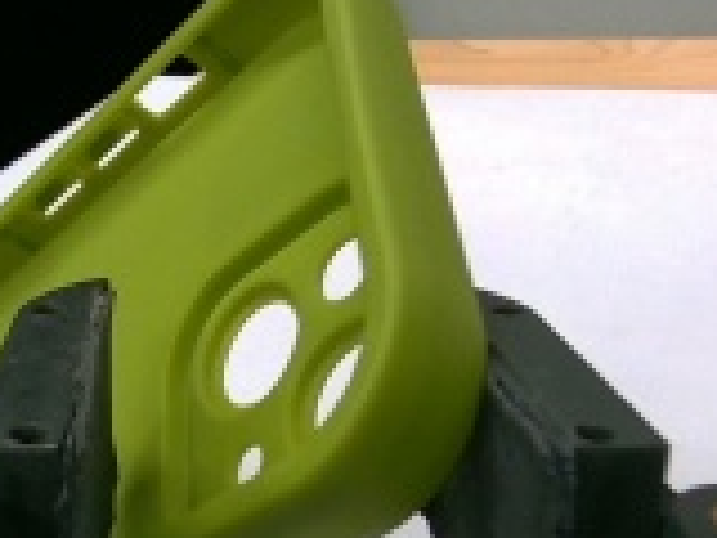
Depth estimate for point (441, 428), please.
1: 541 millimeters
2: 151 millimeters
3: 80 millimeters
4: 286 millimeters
3
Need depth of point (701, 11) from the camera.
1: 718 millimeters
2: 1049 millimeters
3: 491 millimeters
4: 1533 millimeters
4
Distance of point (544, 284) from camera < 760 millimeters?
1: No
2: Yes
2
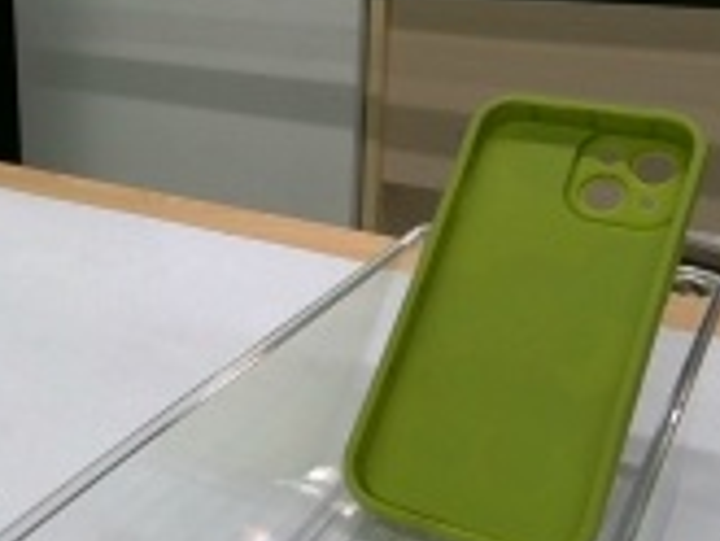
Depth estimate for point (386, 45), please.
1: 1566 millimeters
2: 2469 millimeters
1
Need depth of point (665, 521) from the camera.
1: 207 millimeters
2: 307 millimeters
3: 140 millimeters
2
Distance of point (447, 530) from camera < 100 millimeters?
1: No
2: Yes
1
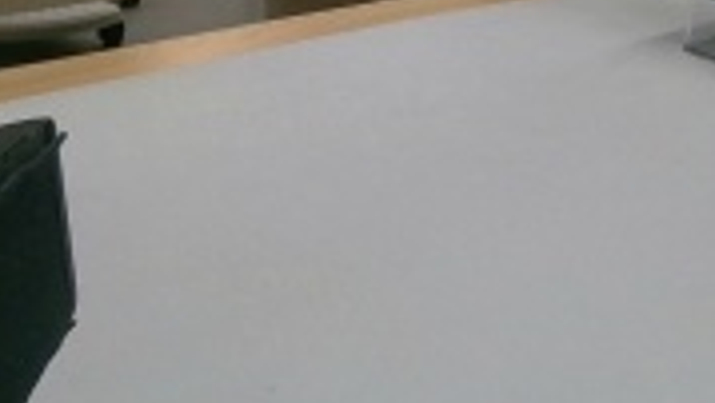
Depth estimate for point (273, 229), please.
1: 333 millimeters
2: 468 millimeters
1
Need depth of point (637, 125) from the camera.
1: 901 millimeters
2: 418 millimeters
2
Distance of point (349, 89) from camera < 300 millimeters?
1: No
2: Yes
1
